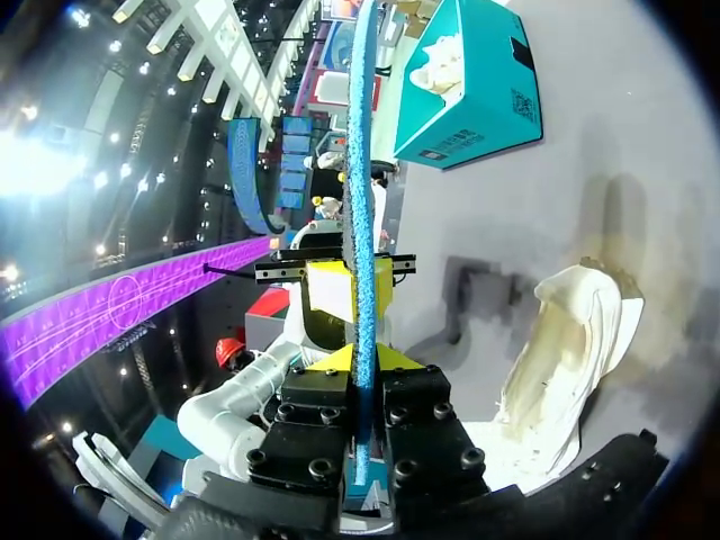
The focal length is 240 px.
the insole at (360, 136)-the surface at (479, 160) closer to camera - the insole at (360, 136)
